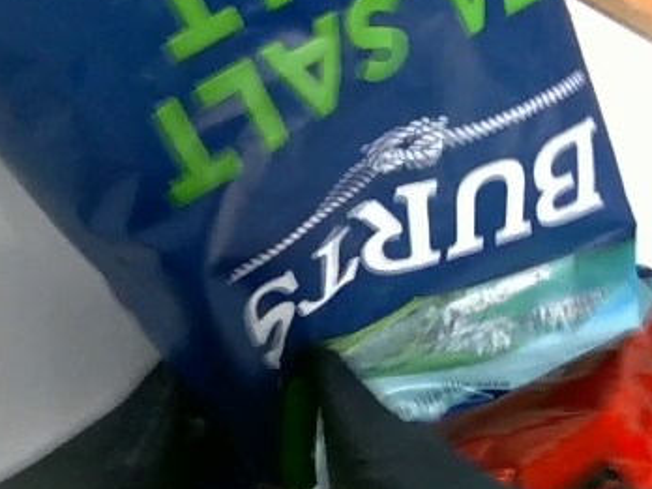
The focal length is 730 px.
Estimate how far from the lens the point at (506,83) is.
About 12.2 cm.
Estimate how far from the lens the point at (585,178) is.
About 14.0 cm.
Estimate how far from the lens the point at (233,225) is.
About 10.3 cm.
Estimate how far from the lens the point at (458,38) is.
About 11.4 cm.
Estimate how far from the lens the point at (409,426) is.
About 10.3 cm.
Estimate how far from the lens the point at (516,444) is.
About 16.3 cm.
